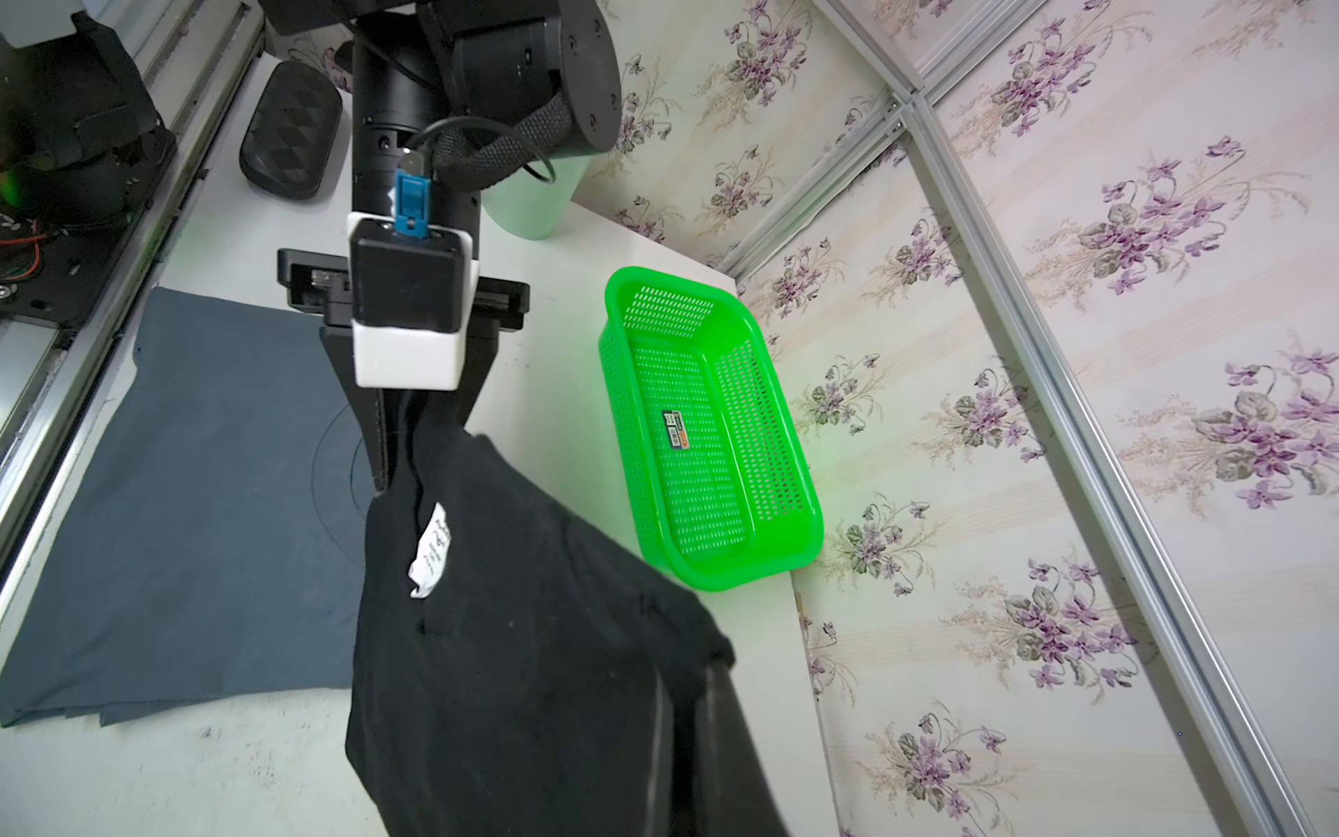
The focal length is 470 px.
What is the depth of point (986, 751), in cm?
49.7
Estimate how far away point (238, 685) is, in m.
0.308
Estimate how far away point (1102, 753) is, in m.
0.430
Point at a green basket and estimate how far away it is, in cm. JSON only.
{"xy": [727, 515], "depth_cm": 64.8}
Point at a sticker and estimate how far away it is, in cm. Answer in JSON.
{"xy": [434, 542], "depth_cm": 16.4}
